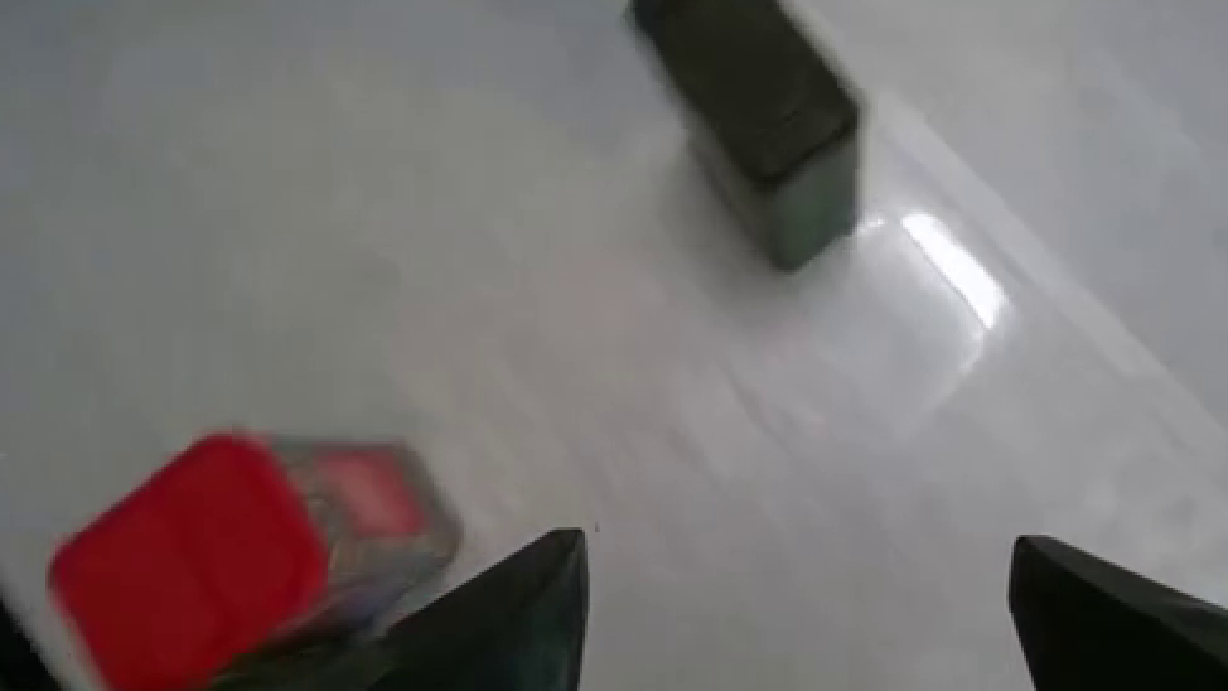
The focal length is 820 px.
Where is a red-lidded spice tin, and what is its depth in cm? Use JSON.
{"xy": [225, 561], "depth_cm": 18.8}
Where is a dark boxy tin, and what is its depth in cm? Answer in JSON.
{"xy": [755, 104], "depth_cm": 17.7}
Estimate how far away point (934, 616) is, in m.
0.248
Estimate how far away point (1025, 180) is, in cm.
25.1
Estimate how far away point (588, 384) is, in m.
0.267
